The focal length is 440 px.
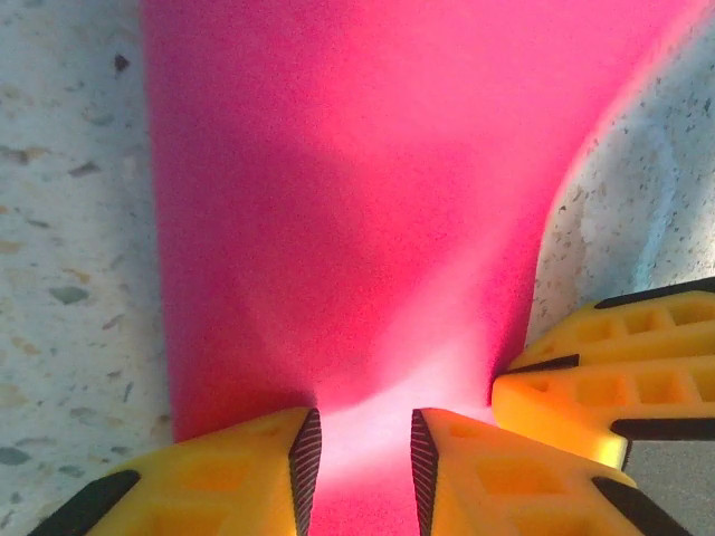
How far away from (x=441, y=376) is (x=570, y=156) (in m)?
0.063

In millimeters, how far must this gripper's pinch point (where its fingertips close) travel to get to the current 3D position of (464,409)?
41

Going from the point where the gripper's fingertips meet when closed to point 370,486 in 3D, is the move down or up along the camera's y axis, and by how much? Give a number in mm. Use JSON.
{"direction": "down", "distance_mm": 22}

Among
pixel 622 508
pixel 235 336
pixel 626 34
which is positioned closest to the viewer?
pixel 622 508

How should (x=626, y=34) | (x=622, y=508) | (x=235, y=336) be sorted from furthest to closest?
(x=626, y=34) > (x=235, y=336) > (x=622, y=508)

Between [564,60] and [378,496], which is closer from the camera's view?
[564,60]

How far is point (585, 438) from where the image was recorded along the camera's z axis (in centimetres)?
9.4

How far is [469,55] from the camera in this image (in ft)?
0.263

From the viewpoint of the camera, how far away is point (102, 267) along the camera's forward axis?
6.1 cm

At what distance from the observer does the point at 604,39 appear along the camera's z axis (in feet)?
0.323

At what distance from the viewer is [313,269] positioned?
7.9 cm

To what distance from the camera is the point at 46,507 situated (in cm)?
6.9

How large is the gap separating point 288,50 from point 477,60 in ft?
0.125

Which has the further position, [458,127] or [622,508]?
[458,127]

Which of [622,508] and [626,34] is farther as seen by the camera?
[626,34]

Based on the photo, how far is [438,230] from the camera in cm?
9.2

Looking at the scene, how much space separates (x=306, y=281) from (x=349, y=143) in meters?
0.026

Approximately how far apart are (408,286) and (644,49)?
8.5cm

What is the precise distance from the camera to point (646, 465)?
0.087 m

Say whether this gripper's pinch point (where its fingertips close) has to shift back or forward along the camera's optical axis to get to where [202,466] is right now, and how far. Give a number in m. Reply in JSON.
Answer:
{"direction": "back", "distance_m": 0.026}

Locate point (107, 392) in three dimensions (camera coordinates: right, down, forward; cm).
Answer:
(-3.9, 2.0, 6.8)

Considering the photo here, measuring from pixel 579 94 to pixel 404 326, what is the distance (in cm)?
6.7

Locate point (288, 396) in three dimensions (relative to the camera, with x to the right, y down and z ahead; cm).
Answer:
(-1.4, 2.6, 8.7)

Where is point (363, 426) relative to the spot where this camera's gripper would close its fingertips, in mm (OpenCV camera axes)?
(0, 3, 9)

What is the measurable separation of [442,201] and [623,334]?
6.7 centimetres

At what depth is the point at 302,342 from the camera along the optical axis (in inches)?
3.31

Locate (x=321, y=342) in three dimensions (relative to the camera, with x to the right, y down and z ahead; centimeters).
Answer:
(-0.7, 1.5, 8.6)
